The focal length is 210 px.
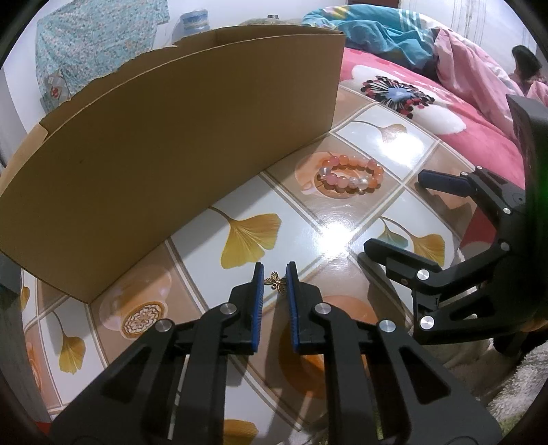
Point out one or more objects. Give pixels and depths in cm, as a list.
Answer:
- tall brown cardboard box (164,137): 9.5 cm
- small gold butterfly charm (278,281): 12.9 cm

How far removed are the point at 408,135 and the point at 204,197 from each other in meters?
0.230

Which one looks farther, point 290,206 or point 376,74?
point 376,74

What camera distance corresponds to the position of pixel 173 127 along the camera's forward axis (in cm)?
9.5

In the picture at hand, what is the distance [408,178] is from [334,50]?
140mm

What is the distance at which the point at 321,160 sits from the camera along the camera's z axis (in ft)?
0.628

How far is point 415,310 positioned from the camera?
8.1cm

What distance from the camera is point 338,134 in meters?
0.214

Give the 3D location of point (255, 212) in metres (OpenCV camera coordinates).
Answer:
(-0.016, -0.004, 0.160)

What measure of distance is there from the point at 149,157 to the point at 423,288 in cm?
16.0

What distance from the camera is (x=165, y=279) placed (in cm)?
12.9

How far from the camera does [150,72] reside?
6.4cm

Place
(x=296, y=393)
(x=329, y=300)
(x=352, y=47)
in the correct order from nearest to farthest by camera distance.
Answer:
(x=296, y=393), (x=329, y=300), (x=352, y=47)

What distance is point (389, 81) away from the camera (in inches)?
10.61

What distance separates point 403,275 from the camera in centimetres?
9.9

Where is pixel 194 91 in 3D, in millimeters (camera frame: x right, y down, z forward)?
(-42, -66, 89)

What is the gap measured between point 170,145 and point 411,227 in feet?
0.601

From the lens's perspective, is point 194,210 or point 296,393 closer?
point 296,393
